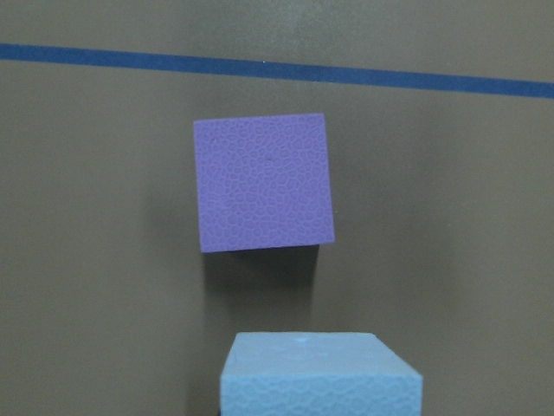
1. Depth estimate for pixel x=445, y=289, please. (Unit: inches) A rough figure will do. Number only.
9
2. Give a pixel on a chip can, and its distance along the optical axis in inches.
can't see any chip can
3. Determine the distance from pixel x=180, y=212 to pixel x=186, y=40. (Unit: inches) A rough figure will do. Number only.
4
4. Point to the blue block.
x=320, y=377
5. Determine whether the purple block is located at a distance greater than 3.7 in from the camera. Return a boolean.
true
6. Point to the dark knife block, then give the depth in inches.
no dark knife block in view
